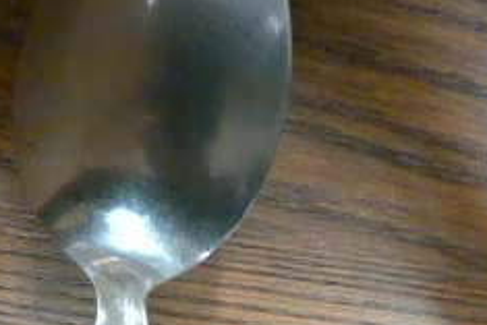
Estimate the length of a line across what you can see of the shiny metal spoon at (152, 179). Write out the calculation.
Real size: about 2.6 cm
Opposite edges: (17, 145), (248, 203)
Size in pixels = sqrt((248 - 17)^2 + (203 - 145)^2) = 238 px
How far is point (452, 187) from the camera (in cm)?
8.5
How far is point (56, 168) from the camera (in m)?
0.072
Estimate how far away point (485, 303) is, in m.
0.093
